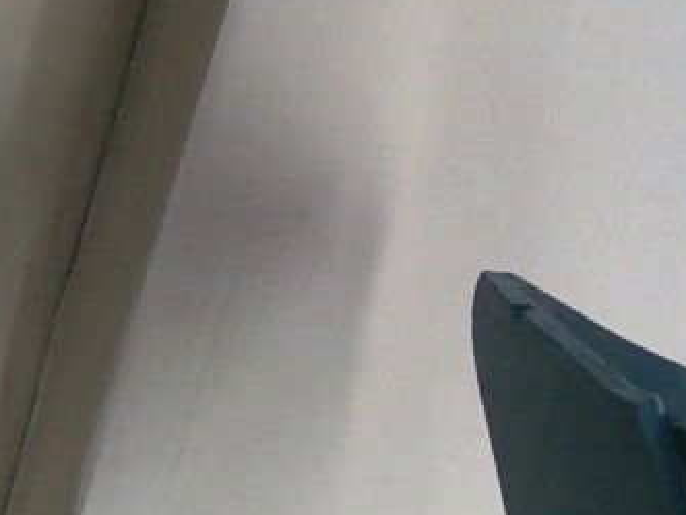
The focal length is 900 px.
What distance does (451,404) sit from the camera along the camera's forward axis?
0.202 meters

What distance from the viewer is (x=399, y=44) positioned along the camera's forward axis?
0.169m

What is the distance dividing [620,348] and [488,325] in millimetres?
36

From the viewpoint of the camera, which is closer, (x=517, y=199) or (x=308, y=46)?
(x=308, y=46)

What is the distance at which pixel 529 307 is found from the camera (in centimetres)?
12.3

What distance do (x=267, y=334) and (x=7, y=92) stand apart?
0.079 meters

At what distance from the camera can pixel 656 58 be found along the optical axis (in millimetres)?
195

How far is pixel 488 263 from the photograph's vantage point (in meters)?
0.194

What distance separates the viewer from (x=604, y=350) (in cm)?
10.6

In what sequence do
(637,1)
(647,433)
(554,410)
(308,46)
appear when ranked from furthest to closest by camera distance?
(637,1)
(308,46)
(554,410)
(647,433)

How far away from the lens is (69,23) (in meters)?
0.192

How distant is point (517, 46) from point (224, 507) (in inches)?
4.36

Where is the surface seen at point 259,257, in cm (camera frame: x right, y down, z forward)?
(-1.6, 0.0, 17.2)

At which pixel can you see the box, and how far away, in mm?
[501, 71], 180 mm

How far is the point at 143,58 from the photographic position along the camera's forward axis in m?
0.194

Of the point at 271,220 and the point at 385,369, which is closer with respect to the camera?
the point at 271,220

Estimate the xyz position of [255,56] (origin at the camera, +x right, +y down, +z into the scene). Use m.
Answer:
(-0.016, -0.036, 0.159)
